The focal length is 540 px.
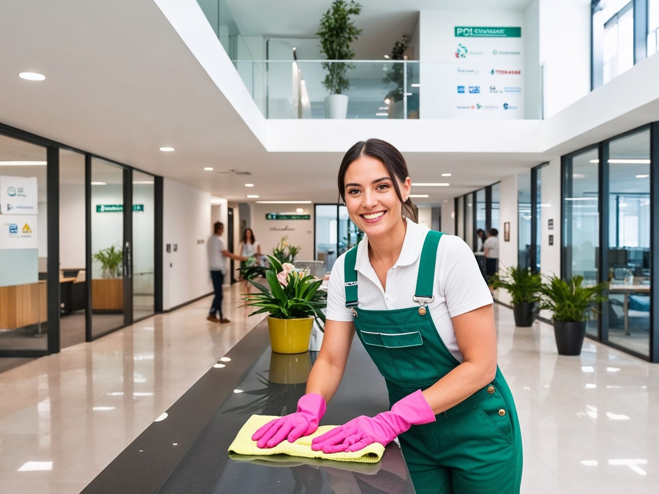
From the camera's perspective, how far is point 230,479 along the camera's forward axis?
42.5 inches

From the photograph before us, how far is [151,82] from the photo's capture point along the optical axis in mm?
4284

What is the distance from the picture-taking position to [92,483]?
40.5 inches

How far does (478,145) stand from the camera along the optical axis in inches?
318

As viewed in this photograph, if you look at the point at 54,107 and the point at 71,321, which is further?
the point at 71,321

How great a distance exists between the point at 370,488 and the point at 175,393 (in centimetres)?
411

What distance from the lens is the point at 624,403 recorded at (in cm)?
451

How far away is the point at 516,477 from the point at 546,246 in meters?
8.38

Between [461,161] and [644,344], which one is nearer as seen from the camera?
[644,344]

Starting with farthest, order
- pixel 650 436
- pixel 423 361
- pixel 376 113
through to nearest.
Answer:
pixel 376 113 > pixel 650 436 > pixel 423 361

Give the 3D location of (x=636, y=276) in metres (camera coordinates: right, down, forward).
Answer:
(3.70, 0.36, 6.51)

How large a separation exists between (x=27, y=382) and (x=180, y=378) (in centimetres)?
145

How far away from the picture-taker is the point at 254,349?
7.62ft

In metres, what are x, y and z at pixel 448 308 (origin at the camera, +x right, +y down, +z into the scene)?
(0.29, 0.15, 1.33)

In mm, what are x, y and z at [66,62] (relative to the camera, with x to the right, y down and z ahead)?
(-1801, -1262, 3726)

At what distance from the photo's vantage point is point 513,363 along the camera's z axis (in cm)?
599

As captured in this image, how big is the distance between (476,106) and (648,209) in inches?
128

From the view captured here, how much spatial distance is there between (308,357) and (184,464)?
108cm

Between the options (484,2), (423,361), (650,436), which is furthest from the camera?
(484,2)

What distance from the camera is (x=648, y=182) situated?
20.2 feet

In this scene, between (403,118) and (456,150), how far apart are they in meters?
0.92

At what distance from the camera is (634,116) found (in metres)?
5.68

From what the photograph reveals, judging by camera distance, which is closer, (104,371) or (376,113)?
(104,371)
